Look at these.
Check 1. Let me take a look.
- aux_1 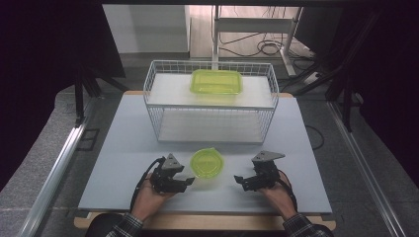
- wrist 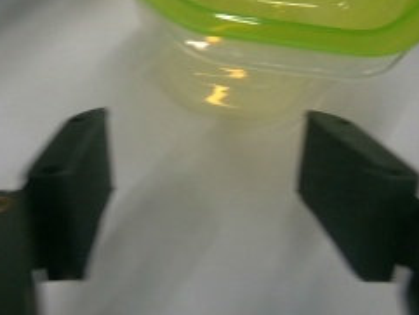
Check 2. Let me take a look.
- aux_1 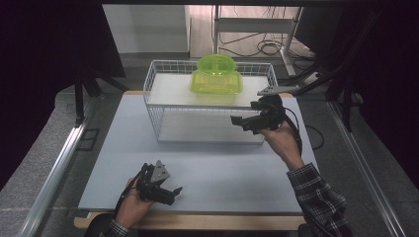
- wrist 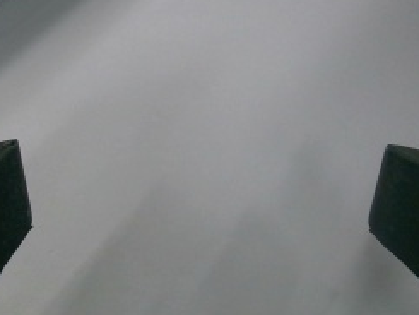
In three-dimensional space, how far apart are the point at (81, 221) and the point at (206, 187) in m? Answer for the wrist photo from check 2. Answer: I'd say 0.047m.
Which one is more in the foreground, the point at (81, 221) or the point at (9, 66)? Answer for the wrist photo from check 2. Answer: That would be the point at (81, 221).
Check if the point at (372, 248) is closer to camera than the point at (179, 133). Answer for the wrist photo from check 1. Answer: Yes.
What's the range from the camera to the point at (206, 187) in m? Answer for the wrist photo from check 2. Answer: It's roughly 0.135m from the lens.
